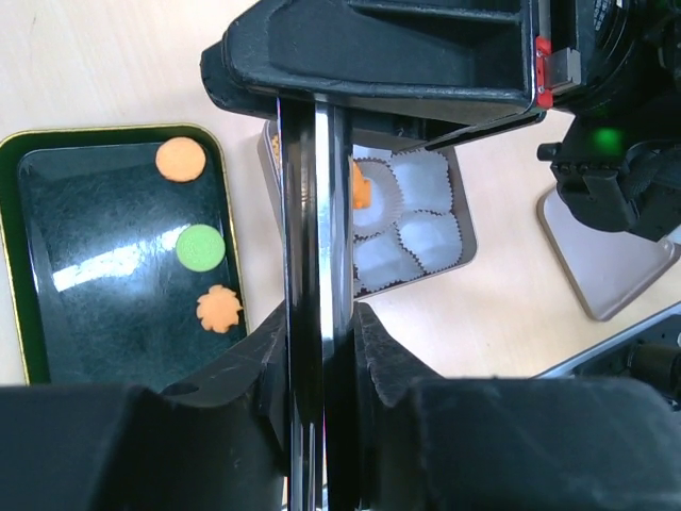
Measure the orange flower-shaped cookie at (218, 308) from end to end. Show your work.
True span ≈ 3.9 cm
Endpoints: (213, 330), (224, 288)
Apparent span = √((224 - 213)² + (330 - 288)²) = 43 px
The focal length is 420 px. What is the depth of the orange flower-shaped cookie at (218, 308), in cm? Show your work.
Distance = focal length · true span / apparent span = 420 · 3.9 / 43 = 38.1 cm
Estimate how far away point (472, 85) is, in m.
0.118
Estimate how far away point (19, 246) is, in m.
0.339
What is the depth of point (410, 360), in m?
0.090
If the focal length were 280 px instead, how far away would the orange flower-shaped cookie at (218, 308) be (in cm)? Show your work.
Distance = focal length · true span / apparent span = 280 · 3.9 / 43 = 25.4 cm
